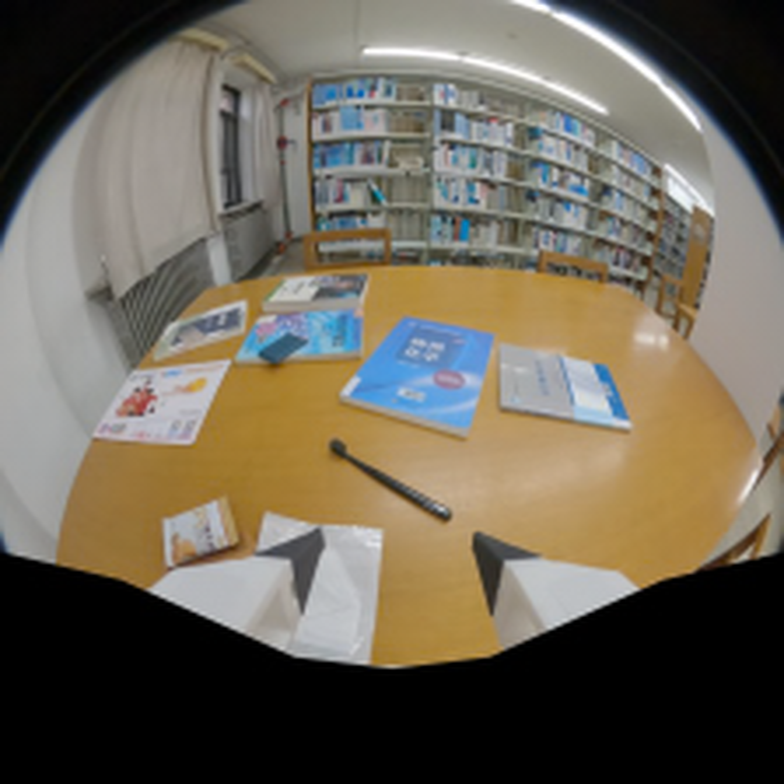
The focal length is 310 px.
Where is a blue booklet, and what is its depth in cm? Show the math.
Position in the image: (421, 372)
Edges: (373, 356), (481, 386)
Size in the image = √((481 - 373)² + (386 - 356)²) = 112 px
Real size ≈ 19.5 cm
Distance from the camera = focal length × real size / size in the image = 310 × 19.5 / 112 = 54.0 cm
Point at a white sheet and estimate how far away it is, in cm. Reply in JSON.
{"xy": [344, 586], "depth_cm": 26.0}
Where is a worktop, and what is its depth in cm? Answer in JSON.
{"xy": [579, 491], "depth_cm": 34.2}
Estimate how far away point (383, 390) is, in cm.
47.7
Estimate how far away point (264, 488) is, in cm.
35.2
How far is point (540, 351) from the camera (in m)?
0.577
